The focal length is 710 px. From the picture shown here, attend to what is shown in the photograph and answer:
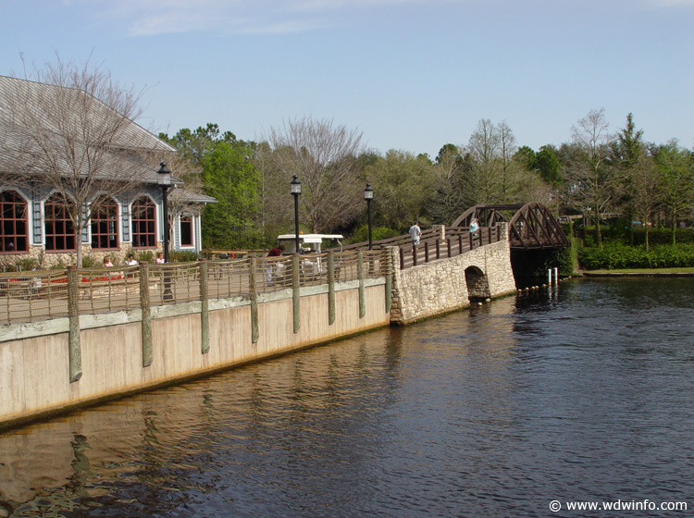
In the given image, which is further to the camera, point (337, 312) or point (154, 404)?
point (337, 312)

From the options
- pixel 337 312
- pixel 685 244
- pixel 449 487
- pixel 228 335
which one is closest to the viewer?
pixel 449 487

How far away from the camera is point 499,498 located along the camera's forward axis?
35.7 feet

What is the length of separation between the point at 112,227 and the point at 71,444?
2082 centimetres

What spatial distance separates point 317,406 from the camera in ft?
52.6

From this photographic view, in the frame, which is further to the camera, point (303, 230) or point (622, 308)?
point (303, 230)

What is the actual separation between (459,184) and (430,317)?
105 feet

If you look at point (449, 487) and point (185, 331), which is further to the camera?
point (185, 331)

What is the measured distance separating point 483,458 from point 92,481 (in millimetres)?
6658

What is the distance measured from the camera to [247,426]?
14523mm

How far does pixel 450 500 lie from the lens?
10828 millimetres

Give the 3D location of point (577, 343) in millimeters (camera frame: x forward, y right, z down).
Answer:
(23891, 7804, 2862)

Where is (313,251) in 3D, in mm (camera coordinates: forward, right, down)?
(33656, -1608, -375)

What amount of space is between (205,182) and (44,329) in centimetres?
4591

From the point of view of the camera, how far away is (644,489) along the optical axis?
11.1 metres

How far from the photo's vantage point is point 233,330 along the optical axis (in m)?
19.7

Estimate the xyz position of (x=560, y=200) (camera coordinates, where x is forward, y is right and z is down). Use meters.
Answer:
(74.88, 22.60, -6.23)

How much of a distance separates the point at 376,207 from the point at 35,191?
122 feet

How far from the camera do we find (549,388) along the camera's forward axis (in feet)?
58.0

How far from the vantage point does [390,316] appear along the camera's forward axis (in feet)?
92.9

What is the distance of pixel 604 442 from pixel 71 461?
9.69 meters

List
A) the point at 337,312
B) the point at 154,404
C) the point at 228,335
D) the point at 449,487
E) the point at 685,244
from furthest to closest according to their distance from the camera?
the point at 685,244 > the point at 337,312 > the point at 228,335 > the point at 154,404 > the point at 449,487

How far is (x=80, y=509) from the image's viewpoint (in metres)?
10.5
